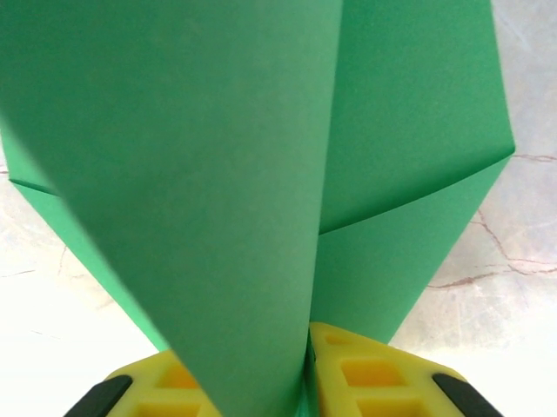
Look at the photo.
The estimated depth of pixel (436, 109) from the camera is 6 centimeters.
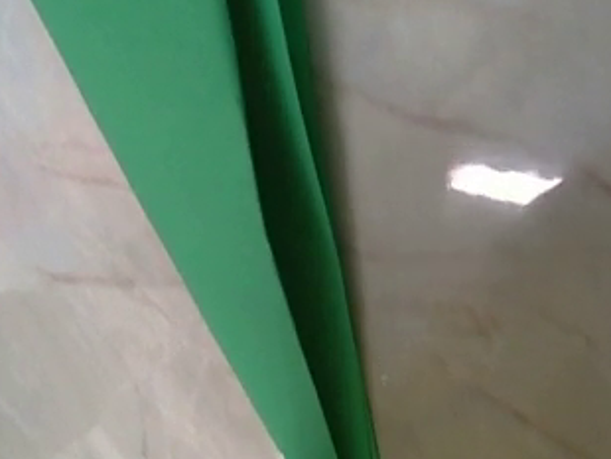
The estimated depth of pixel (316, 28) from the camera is 6 centimeters.
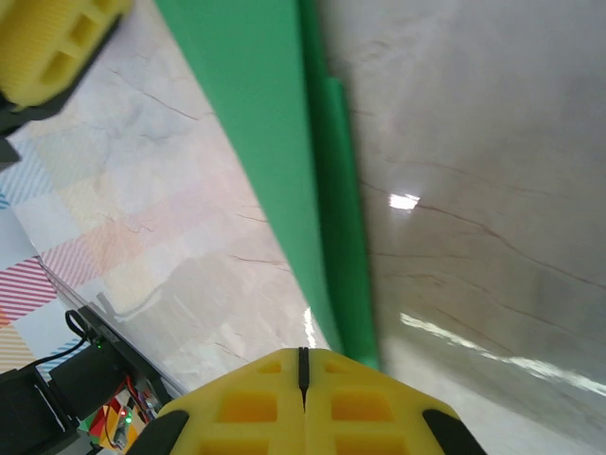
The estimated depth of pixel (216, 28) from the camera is 9 centimeters.
